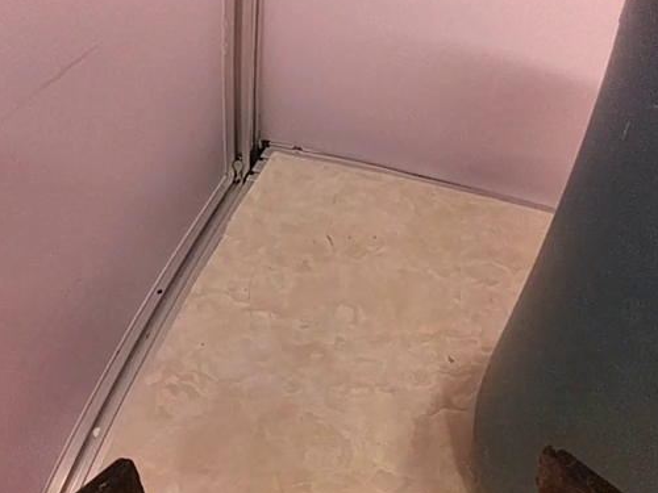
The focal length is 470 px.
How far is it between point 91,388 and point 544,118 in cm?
47.4

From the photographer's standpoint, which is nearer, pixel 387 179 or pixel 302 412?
pixel 302 412

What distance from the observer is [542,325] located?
16.2 centimetres

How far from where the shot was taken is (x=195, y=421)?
0.865ft

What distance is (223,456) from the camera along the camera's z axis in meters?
0.249

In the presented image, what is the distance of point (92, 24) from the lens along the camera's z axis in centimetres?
22.4

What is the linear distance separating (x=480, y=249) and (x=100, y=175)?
317mm

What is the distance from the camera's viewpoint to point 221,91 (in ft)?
1.434

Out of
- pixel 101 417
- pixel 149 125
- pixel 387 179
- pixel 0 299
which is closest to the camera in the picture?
pixel 0 299

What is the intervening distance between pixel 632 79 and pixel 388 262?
11.13 inches

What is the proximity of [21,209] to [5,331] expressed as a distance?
66 millimetres

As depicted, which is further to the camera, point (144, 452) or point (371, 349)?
point (371, 349)

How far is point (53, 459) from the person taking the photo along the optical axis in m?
0.252

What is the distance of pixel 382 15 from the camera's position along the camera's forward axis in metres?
0.400

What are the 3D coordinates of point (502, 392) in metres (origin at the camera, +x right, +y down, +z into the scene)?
(0.079, 0.067, 0.196)

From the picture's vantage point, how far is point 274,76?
46.9 cm

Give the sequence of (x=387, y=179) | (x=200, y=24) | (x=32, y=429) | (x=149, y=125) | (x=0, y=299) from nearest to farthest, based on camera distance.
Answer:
(x=0, y=299), (x=32, y=429), (x=149, y=125), (x=200, y=24), (x=387, y=179)

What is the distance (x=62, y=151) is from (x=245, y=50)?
9.69 inches

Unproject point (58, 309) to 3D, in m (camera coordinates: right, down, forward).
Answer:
(-0.168, 0.038, 0.254)

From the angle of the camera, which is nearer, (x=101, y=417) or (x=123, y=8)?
(x=123, y=8)

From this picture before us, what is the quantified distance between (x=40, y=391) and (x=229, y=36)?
345 millimetres

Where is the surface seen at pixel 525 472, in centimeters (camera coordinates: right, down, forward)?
(8.4, 9.7, 17.0)

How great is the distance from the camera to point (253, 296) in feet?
1.125
